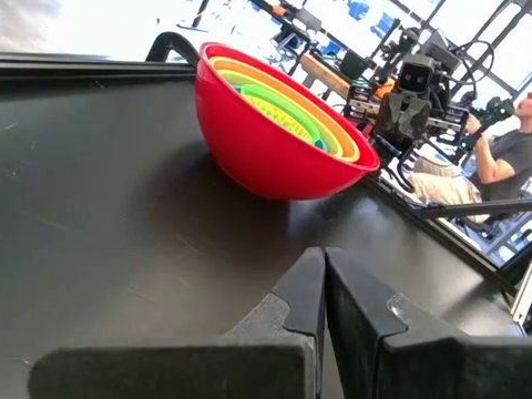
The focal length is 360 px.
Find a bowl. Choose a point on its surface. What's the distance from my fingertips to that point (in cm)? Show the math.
Where the fingertips would meet: at (323, 265), depth ≈ 11.0 cm
Bowl: at (273, 164), depth ≈ 37.2 cm
Ahead = object depth - fingertip depth = 37.2 - 11.0 = 26.2 cm
Right of the fingertips ≈ -2.8 cm
Down from the fingertips ≈ -5.9 cm
Total distance = sqrt(ahead^2 + right^2 + down^2) = sqrt(26.2^2 + (-2.8)^2 + (-5.9)^2) = 27.0 cm
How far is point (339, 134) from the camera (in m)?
0.52
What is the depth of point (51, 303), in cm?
20.6
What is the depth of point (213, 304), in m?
0.28
